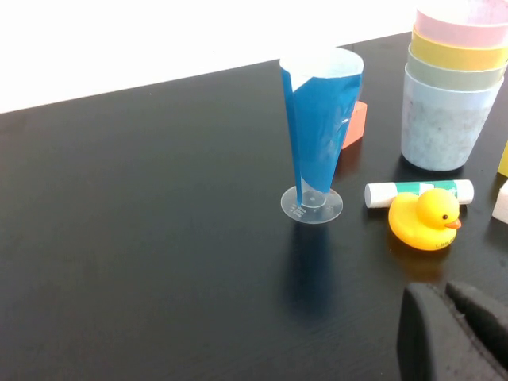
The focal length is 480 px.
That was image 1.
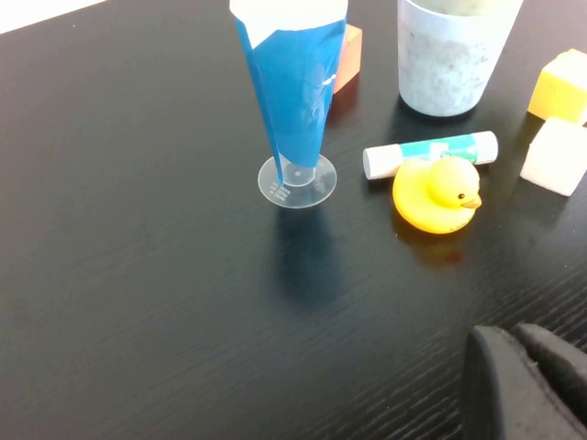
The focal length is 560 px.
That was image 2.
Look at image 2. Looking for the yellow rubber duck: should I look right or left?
right
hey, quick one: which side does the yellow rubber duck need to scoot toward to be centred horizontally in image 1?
left
